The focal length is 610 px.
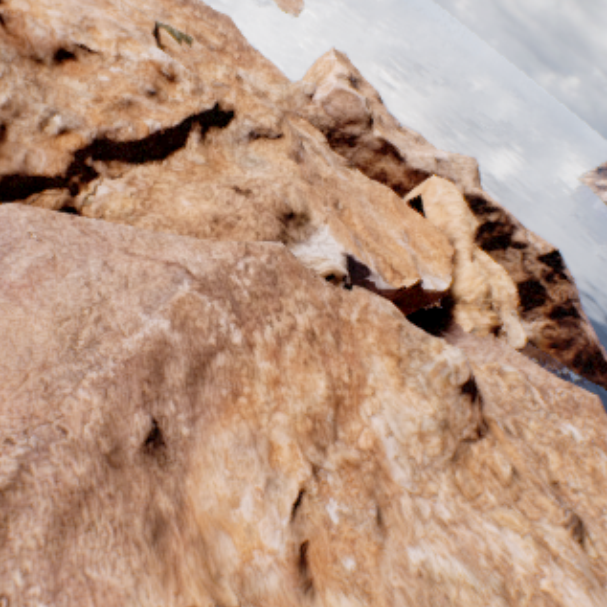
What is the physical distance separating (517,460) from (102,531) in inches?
1016

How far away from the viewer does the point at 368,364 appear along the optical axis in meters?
30.9

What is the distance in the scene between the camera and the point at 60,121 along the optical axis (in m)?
28.7

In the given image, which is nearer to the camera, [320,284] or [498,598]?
[498,598]

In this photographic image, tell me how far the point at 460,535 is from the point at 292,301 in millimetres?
11701

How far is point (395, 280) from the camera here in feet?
142

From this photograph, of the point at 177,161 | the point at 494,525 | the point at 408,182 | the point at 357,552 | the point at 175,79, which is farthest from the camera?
the point at 408,182

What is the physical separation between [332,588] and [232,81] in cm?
3480

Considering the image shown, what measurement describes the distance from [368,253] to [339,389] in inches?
581

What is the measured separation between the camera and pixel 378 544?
2413 centimetres

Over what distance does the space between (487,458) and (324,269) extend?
1231 centimetres

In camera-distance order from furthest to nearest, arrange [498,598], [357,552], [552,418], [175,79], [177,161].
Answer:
1. [552,418]
2. [175,79]
3. [177,161]
4. [498,598]
5. [357,552]

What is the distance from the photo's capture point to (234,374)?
75.9 feet

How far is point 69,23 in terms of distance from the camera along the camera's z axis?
34833 millimetres

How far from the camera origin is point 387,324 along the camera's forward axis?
111ft

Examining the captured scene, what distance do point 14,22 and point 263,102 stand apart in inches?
760

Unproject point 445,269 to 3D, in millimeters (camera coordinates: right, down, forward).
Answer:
(11434, -3213, 51710)

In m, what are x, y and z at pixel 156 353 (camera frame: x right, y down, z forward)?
(-5.03, 1.56, 20.68)

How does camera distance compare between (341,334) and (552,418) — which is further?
(552,418)

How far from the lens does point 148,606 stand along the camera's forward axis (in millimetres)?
15539

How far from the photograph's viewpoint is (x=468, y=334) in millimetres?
54802

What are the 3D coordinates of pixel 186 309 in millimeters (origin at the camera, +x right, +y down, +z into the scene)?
(-4440, 91, 22898)

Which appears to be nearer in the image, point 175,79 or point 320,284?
point 320,284
